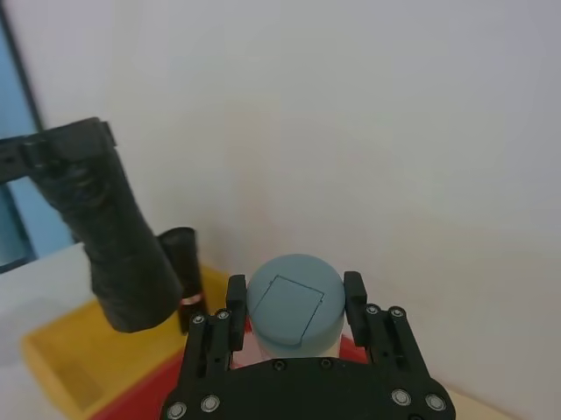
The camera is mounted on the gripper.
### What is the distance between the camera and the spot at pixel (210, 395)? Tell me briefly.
10.2 centimeters.

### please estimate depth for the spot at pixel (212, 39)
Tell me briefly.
About 37.9 centimeters from the camera.

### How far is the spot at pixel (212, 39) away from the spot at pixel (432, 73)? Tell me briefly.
Roughly 24.4 centimeters in a straight line.

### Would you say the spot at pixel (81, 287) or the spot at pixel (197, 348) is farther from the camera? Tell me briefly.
The spot at pixel (81, 287) lies farther out.

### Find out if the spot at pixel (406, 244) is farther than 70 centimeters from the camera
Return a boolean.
false

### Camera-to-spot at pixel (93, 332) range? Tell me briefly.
The depth is 47.6 centimeters.

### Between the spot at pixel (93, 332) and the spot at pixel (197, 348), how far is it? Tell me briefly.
Around 43.2 centimeters, point to point.

